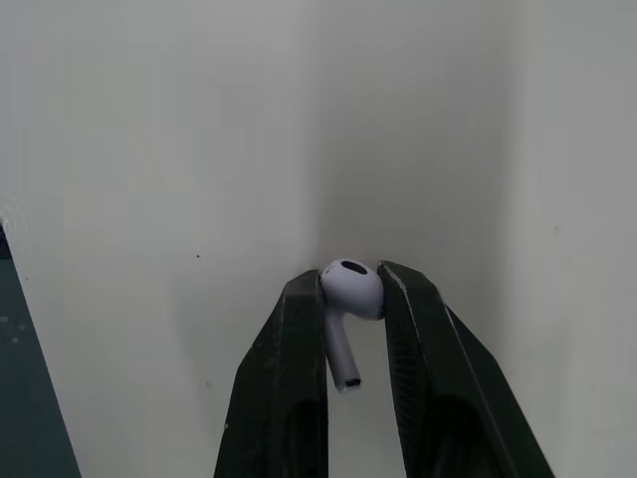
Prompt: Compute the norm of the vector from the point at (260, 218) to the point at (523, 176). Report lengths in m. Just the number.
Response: 0.066

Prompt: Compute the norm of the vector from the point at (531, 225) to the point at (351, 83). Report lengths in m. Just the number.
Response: 0.058

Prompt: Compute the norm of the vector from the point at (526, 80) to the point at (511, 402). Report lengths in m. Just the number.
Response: 0.071

